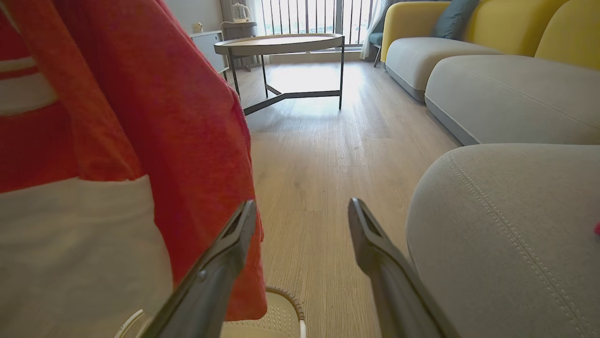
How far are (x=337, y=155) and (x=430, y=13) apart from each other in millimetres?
1969

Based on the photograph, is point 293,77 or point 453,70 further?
point 293,77

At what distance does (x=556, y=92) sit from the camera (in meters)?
0.64

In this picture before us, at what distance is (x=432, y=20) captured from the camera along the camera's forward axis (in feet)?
6.86

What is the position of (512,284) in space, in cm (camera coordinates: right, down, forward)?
(22.6, 12.3, 23.6)

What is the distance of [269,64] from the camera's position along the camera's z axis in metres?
3.24

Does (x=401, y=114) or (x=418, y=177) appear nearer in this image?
(x=418, y=177)

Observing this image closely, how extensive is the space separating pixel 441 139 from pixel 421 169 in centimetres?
31.8

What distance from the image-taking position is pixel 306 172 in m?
0.99

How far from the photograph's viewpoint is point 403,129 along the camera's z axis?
1270 mm

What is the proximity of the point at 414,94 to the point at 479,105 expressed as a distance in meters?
0.75

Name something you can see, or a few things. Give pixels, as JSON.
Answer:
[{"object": "hanging garment", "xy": [164, 118]}]

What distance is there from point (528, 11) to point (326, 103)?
1.27 m

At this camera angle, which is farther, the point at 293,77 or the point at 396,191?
the point at 293,77

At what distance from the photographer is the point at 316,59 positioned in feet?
10.39

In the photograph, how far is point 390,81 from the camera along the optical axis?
209.7 cm

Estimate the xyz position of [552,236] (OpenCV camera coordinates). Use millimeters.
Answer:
(269, 72, 233)

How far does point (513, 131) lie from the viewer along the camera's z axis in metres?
0.72
